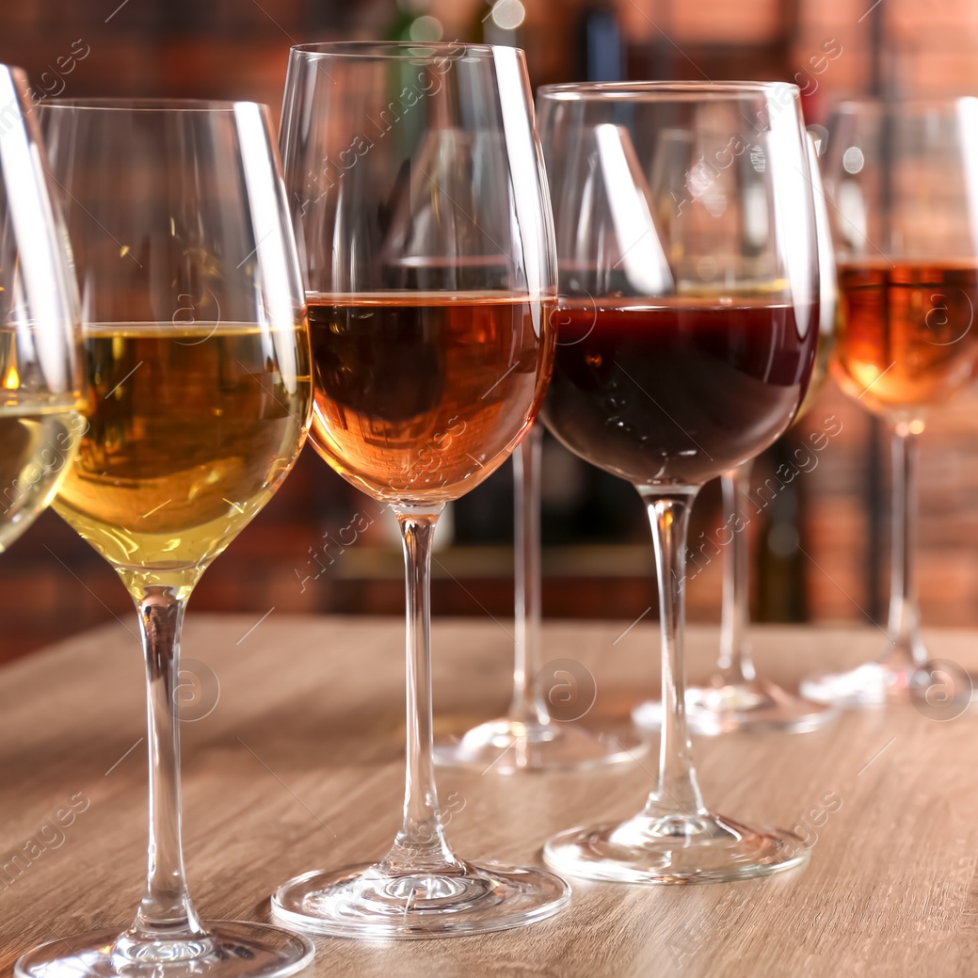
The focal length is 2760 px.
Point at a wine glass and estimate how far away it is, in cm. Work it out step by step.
Pixel: (418, 379)
Opposite edges: (418, 48), (424, 934)
Apparent size = sqrt((424 - 418)**2 + (934 - 48)**2) = 886 px
Actual size ~ 21.4 cm
Depth = focal length * actual size / apparent size = 2760 * 21.4 / 886 = 66.7 cm
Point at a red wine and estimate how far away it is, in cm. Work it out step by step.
Pixel: (675, 383)
Opposite edges: (546, 398), (813, 364)
Apparent size = sqrt((813 - 546)**2 + (398 - 364)**2) = 269 px
Actual size ~ 7.2 cm
Depth = focal length * actual size / apparent size = 2760 * 7.2 / 269 = 73.9 cm
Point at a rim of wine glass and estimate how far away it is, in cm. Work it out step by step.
Pixel: (666, 89)
Opposite edges: (539, 92), (793, 86)
Apparent size = sqrt((793 - 539)**2 + (92 - 86)**2) = 254 px
Actual size ~ 6.6 cm
Depth = focal length * actual size / apparent size = 2760 * 6.6 / 254 = 71.7 cm
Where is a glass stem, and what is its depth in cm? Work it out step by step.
Pixel: (419, 780)
Opposite edges: (416, 506), (422, 871)
Apparent size = sqrt((422 - 416)**2 + (871 - 506)**2) = 365 px
Actual size ~ 9.1 cm
Depth = focal length * actual size / apparent size = 2760 * 9.1 / 365 = 68.8 cm
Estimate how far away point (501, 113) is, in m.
0.67
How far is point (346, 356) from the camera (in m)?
0.67
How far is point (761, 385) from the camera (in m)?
0.74
